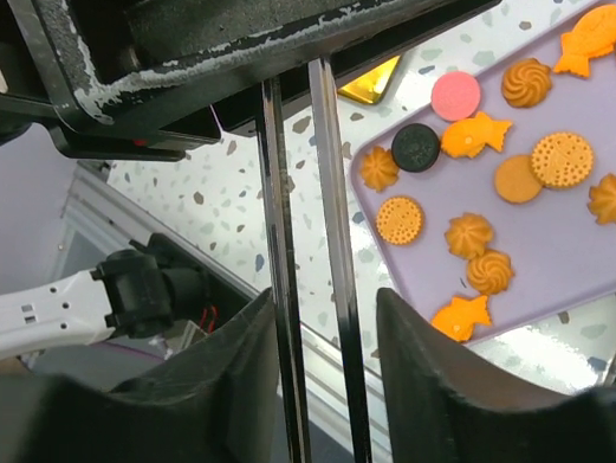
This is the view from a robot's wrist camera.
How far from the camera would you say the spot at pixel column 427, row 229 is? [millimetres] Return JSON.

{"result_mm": 444}

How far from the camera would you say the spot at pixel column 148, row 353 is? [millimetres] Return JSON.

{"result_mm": 640}

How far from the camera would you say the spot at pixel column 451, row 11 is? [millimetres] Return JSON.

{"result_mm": 105}

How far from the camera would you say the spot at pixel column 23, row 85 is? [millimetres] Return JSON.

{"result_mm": 80}

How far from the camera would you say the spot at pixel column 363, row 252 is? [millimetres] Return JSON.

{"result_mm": 482}

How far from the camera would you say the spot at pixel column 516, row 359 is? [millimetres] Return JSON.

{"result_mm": 406}

